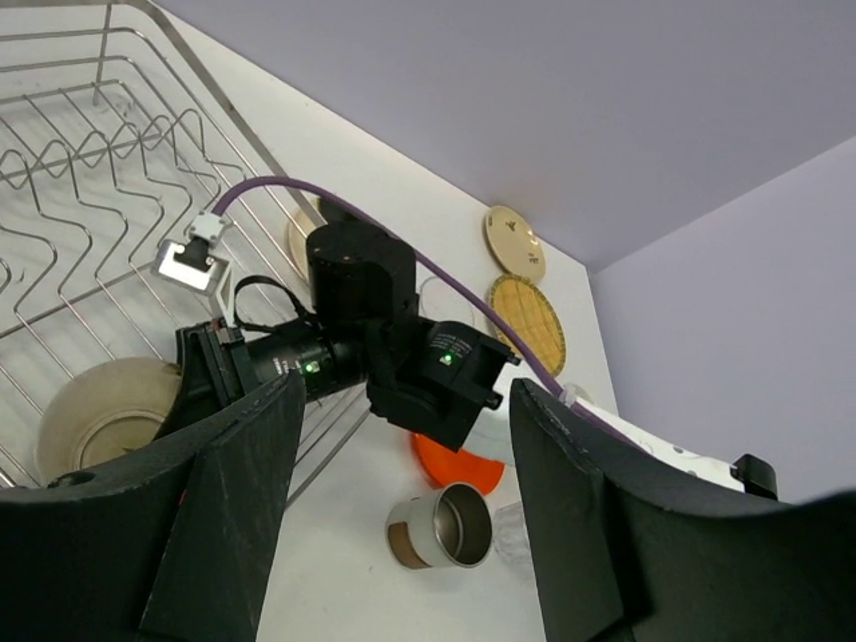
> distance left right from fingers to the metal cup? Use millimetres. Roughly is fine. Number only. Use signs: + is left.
-13
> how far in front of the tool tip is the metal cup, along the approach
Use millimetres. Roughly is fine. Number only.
75
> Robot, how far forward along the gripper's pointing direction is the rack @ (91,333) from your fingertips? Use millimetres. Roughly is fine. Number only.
175
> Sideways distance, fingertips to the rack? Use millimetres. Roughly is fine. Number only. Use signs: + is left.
266
